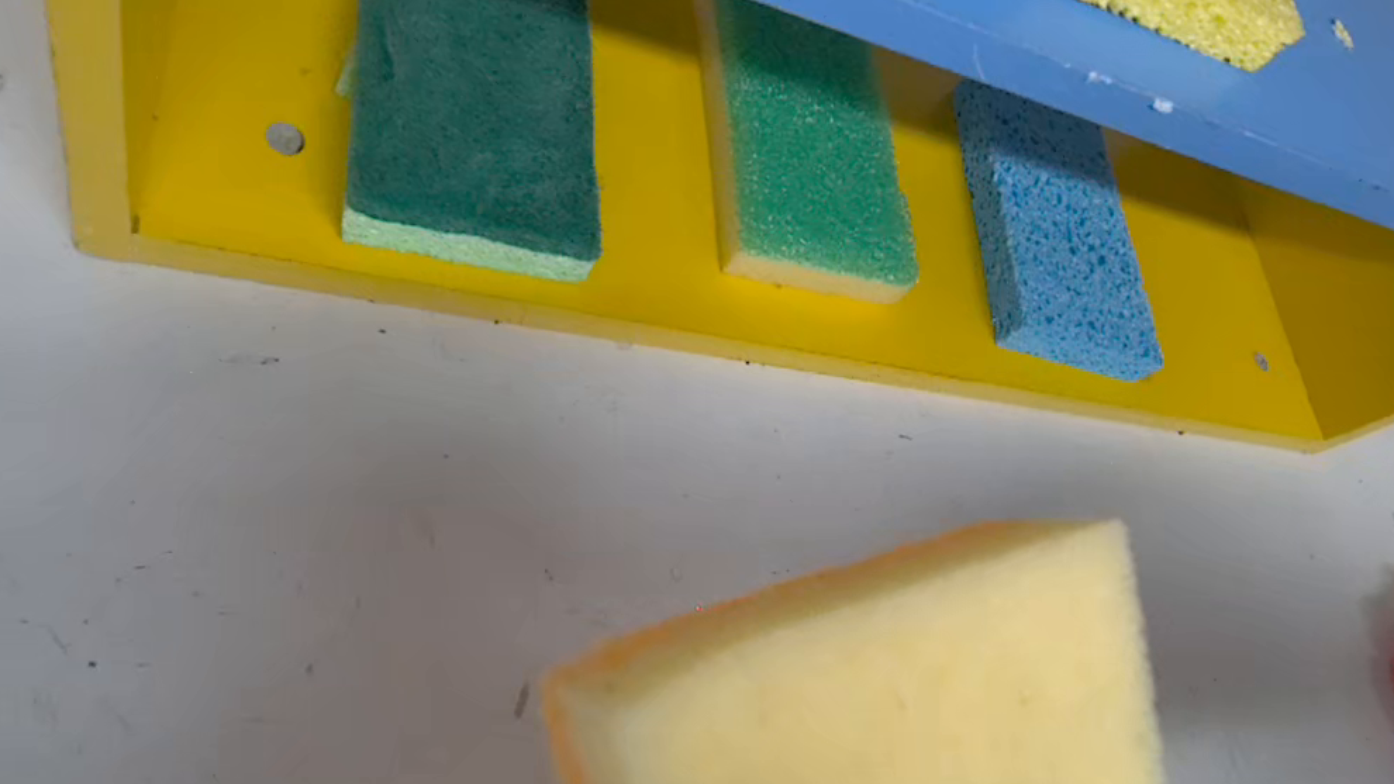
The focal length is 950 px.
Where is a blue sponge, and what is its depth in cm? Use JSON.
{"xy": [1066, 285], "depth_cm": 37.5}
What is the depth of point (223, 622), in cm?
22.0
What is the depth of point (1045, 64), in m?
0.206
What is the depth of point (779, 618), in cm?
9.7
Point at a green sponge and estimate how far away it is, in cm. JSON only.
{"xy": [475, 185], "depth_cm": 26.1}
